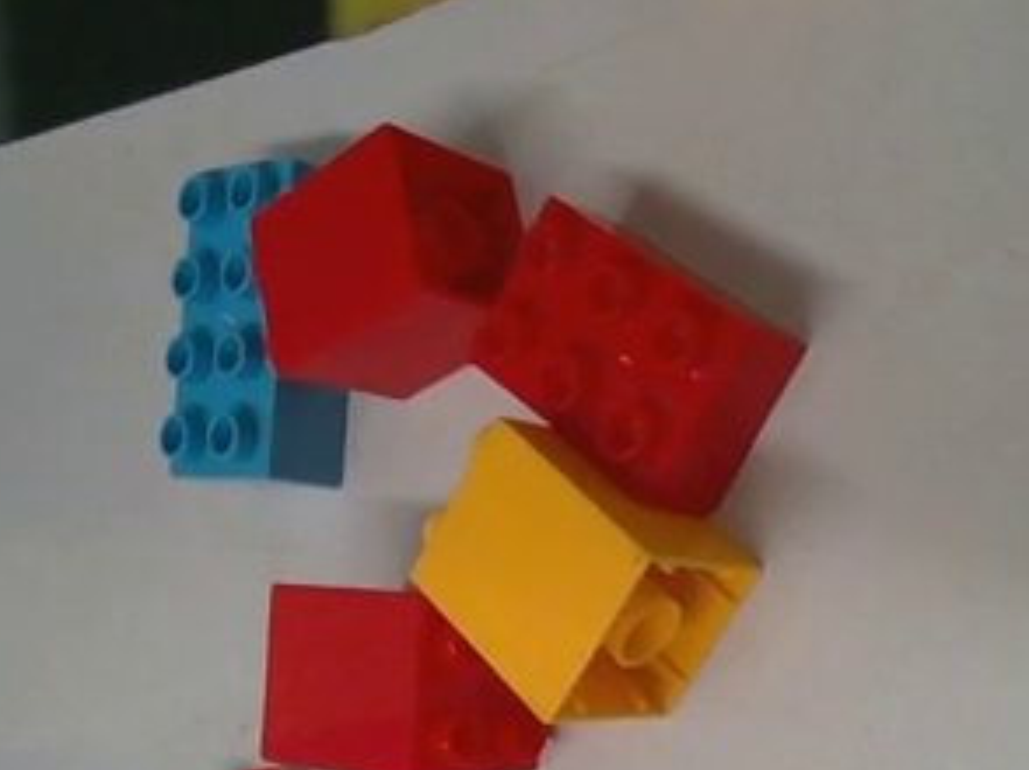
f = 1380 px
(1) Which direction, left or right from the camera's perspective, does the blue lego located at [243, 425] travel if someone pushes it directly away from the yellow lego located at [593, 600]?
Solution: Left.
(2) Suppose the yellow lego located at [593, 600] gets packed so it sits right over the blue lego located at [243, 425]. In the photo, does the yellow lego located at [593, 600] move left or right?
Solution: Left.
